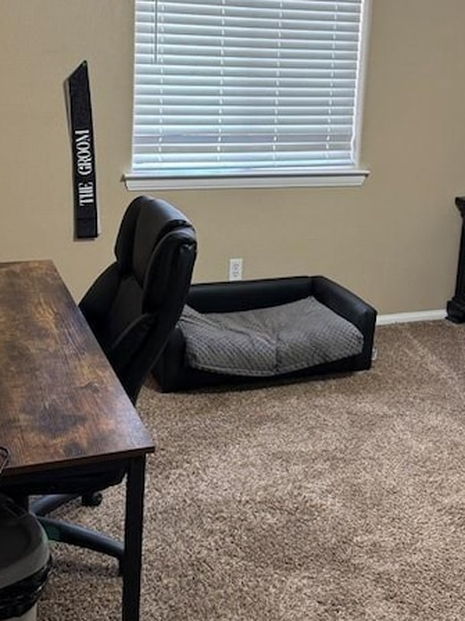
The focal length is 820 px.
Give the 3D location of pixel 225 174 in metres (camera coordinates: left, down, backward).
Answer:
(0.04, -0.69, -4.08)

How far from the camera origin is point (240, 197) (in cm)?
417

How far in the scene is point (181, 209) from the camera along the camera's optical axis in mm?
4101

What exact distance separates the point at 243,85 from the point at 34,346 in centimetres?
226

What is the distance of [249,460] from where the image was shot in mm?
3177

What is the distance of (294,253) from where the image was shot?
173 inches

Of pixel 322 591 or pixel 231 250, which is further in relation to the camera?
pixel 231 250

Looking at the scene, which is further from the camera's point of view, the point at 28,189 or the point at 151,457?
the point at 28,189

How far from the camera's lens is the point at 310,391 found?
379 cm

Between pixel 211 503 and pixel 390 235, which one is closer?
pixel 211 503

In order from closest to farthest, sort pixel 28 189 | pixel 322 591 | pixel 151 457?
pixel 322 591 < pixel 151 457 < pixel 28 189

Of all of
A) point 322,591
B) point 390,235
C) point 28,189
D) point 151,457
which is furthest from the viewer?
point 390,235

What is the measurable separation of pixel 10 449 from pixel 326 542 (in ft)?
4.42

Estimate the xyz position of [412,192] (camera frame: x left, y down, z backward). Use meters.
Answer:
(-1.01, -0.66, -4.49)

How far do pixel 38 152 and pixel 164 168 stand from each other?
2.06 ft

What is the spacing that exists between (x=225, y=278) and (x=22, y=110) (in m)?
1.34

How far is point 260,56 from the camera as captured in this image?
4.00m

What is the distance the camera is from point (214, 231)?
4197 millimetres

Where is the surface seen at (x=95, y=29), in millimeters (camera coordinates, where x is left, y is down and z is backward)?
(640, -1298, -3673)

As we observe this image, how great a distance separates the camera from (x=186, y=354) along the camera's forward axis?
3627 mm

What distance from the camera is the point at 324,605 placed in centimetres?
244

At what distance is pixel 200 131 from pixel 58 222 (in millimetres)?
831

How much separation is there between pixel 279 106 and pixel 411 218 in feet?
3.34
